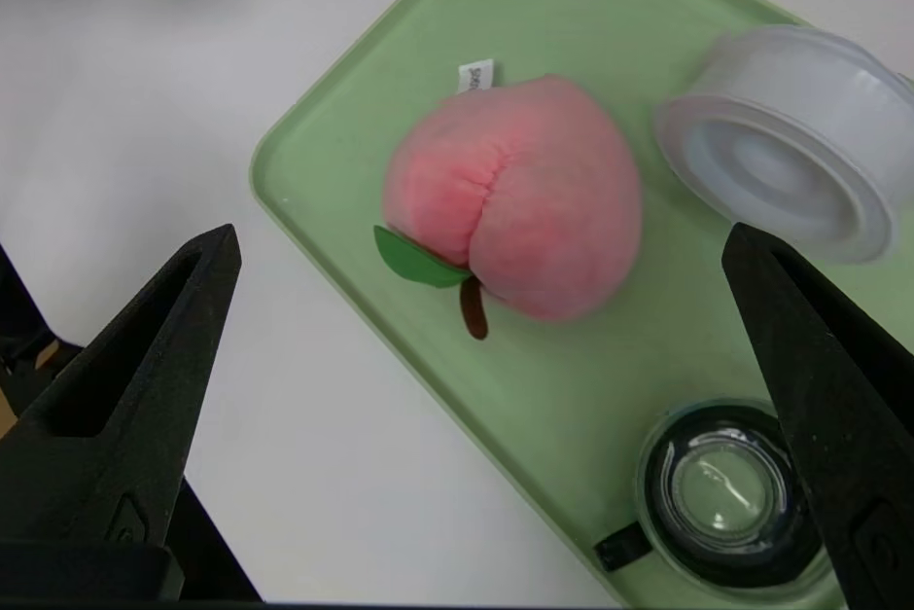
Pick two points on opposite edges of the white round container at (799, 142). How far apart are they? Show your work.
True size ≈ 9.6 cm
Edge pixels: (706, 55), (899, 221)
Apparent size = √((899 - 706)² + (221 - 55)²) = 255 px
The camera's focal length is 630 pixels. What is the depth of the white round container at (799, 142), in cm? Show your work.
Depth = focal length × true size / apparent size = 630 × 9.6 / 255 = 23.7 cm
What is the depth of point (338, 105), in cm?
40.6
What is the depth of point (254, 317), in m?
0.384
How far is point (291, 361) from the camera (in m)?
0.368
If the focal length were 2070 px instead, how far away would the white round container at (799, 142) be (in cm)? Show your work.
Depth = focal length × true size / apparent size = 2070 × 9.6 / 255 = 77.9 cm
